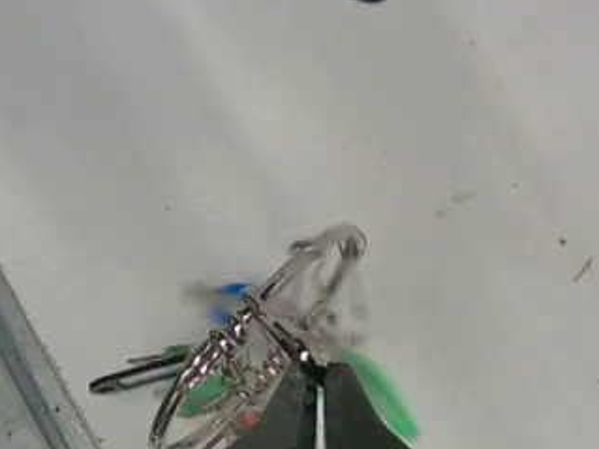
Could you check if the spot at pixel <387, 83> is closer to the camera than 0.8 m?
yes

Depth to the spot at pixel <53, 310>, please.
~331 mm

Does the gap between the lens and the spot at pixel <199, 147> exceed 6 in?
yes

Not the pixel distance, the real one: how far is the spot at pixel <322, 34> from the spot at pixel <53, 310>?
~186 mm

